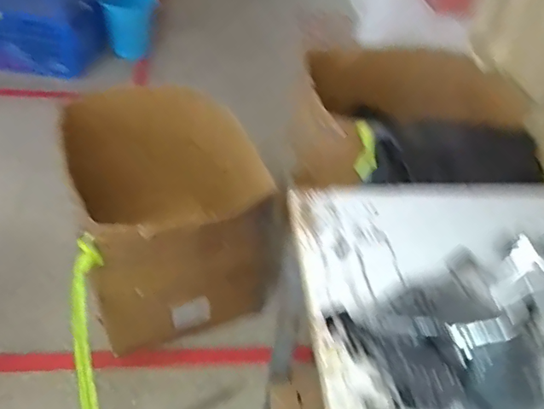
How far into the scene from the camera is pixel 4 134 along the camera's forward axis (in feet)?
6.489

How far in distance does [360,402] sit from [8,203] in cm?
172.7

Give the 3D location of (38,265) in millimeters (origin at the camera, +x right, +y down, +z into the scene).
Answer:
(-844, 219, 1770)

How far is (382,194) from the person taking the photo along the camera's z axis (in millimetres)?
865

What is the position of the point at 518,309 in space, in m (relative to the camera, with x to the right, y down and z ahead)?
(0.276, 0.117, 0.541)

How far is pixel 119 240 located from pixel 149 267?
134mm

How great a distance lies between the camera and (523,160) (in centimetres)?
130.7

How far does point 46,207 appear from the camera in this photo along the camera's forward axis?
6.226ft

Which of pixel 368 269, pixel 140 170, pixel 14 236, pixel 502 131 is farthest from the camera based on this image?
pixel 14 236

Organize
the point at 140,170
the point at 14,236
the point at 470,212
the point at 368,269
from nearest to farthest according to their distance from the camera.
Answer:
1. the point at 368,269
2. the point at 470,212
3. the point at 140,170
4. the point at 14,236

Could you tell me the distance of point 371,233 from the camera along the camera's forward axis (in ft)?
2.557

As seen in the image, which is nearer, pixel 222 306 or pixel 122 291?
pixel 122 291

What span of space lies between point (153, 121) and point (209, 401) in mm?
787

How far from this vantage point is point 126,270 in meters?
1.165

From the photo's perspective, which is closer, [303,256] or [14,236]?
[303,256]

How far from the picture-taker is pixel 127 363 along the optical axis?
132.7 cm

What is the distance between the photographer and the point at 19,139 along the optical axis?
6.494 feet

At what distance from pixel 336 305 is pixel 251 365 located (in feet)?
2.477

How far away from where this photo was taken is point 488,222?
81.7cm

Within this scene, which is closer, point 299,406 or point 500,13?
point 299,406

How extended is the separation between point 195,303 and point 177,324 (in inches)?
3.38

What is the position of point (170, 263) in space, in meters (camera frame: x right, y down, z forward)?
(-0.248, 0.143, 1.188)

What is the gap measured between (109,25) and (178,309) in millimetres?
1597
